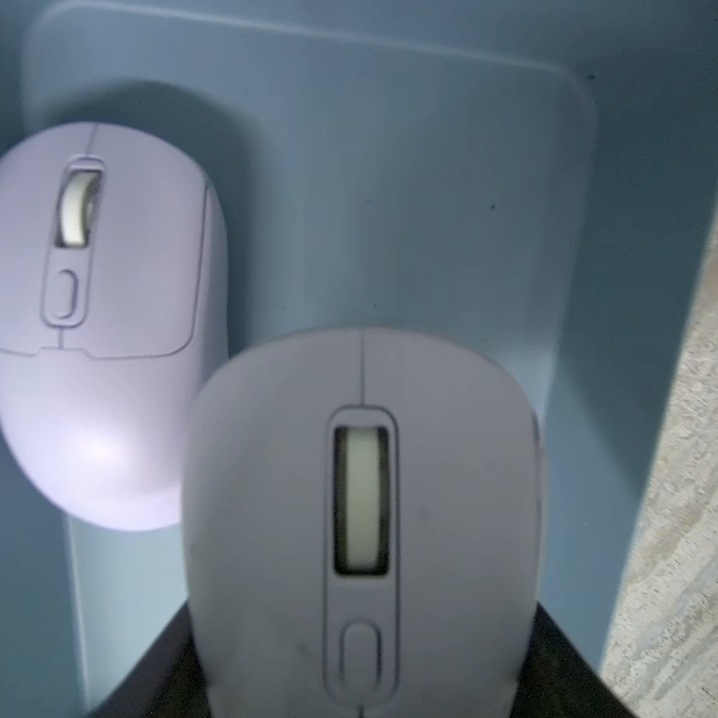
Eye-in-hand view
The lavender mouse @ (268, 497): offset from the fingertips, in the hand frame?
A) left: 1.3 centimeters / up: 4.3 centimeters / back: 1.7 centimeters
B) left: 1.3 centimeters / down: 4.3 centimeters / back: 1.7 centimeters
-> A
